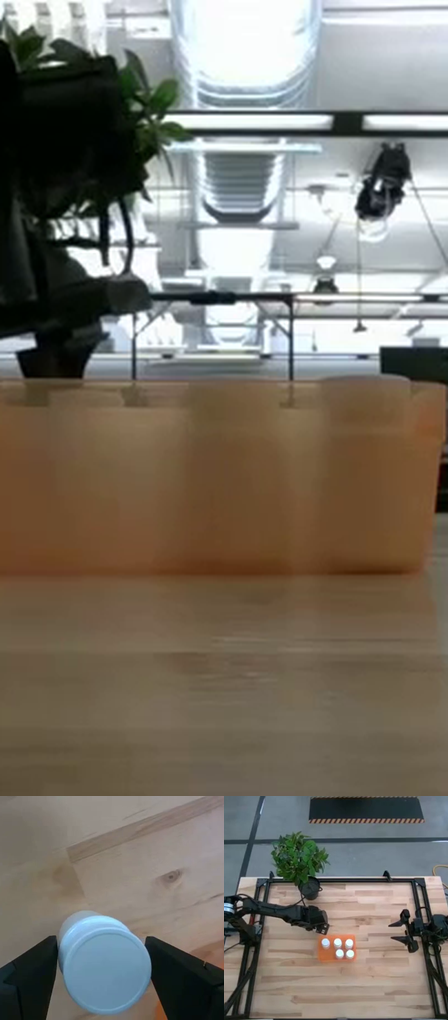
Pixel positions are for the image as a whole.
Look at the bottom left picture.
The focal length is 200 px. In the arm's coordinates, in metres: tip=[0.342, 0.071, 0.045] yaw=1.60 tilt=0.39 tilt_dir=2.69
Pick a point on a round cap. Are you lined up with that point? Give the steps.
Round cap: pixel (69, 945)
Going straight down, the gripper lands at: (102, 945)
Gap right in the picture ≈ -0.021 m
Gap up in the picture ≈ 0.005 m
Picture right, in the arm's axes = (cos(yaw), sin(yaw)) = (cos(1.60), sin(1.60)) = (-0.029, 1.000)
Picture up, in the arm's axes = (-sin(yaw), cos(yaw)) = (-1.000, -0.029)
Move = gap right * picture right + gap up * picture up = -0.021 * (-0.029, 1.000) + 0.005 * (-1.000, -0.029) = (-0.004, -0.021) m
Goal = tip + move = (0.342, 0.071) + (-0.004, -0.021) = (0.338, 0.050) m
Distance to move = sqrt((-0.004)^2 + (-0.021)^2) = 0.021 m
Lined up (within 0.02 m)? 0.021 >= 0.02, so no
